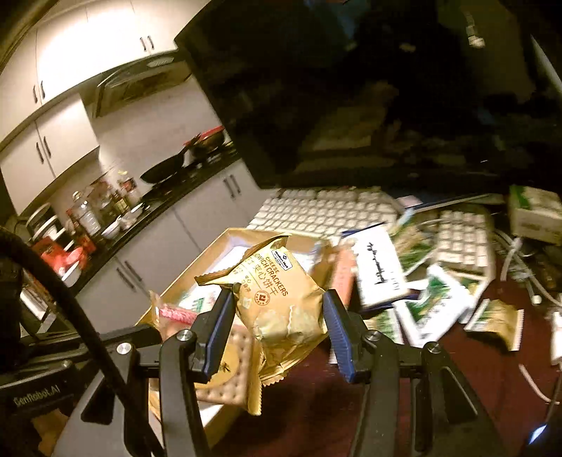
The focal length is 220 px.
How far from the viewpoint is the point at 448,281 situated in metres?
0.174

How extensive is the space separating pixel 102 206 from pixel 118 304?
602 millimetres

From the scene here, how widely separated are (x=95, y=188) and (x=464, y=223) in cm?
158.6

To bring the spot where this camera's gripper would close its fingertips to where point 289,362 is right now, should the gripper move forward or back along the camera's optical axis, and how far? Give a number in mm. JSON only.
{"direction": "back", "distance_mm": 25}

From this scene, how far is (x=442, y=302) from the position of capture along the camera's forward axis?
16.6cm

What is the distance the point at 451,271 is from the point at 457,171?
0.154 meters

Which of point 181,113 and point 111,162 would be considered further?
point 181,113

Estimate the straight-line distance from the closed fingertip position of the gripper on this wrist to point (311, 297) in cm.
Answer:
2.5

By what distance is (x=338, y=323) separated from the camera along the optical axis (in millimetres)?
83

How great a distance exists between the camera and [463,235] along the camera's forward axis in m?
0.203

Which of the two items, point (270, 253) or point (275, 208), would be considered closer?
point (270, 253)

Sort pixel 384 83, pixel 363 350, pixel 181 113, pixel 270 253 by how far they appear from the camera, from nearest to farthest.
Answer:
pixel 363 350
pixel 270 253
pixel 384 83
pixel 181 113

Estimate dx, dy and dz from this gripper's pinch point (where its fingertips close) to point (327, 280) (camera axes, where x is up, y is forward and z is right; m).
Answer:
(-0.009, 0.100, 0.051)

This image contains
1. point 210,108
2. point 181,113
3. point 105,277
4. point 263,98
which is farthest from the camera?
point 210,108

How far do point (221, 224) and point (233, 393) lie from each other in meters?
1.128

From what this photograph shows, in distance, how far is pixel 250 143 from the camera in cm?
41.4

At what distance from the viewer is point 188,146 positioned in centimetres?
101.6

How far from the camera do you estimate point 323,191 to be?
1.263ft

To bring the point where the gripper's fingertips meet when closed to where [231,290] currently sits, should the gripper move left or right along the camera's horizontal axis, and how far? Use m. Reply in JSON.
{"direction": "left", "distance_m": 0.026}

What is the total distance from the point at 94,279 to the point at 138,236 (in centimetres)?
29.9

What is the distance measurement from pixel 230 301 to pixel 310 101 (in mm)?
310

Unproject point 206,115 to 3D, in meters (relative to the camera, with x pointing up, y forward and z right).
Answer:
(1.010, 1.492, -0.601)

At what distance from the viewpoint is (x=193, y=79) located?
4.316ft

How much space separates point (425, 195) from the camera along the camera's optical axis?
0.255m

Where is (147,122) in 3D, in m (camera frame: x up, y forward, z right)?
(0.816, 1.152, -0.928)

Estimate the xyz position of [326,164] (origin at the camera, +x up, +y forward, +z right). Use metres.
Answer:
(0.129, 0.357, 0.082)

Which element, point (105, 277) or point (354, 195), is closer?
point (354, 195)
